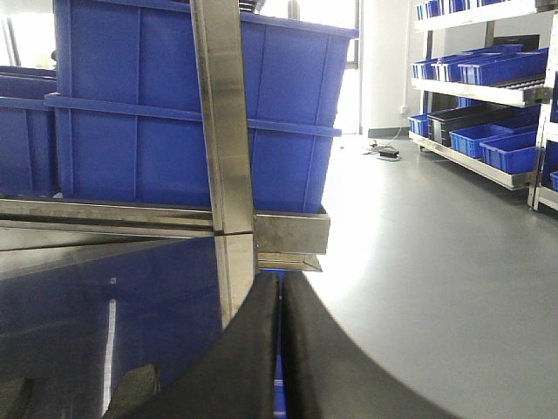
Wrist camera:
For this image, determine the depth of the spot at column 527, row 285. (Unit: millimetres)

About 2231 mm from the camera.

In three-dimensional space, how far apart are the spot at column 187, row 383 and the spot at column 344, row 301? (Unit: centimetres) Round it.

Somewhere around 218 cm.

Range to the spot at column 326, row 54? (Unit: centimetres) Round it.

Around 69 cm.

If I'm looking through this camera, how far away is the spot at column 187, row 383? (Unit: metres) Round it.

Roughly 0.07 m from the viewpoint.

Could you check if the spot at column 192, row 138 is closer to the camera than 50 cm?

No.

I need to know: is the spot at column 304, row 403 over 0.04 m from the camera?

Yes.

